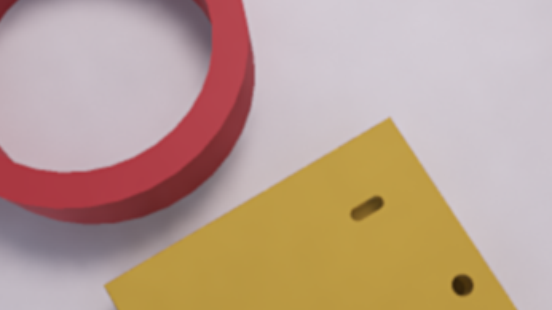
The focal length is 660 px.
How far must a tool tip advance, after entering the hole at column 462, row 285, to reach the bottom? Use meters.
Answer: 0.011 m
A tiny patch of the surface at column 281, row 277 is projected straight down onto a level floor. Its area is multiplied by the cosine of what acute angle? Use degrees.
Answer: 0°
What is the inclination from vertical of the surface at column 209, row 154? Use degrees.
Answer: 1°
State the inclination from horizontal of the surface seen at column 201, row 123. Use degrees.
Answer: 0°
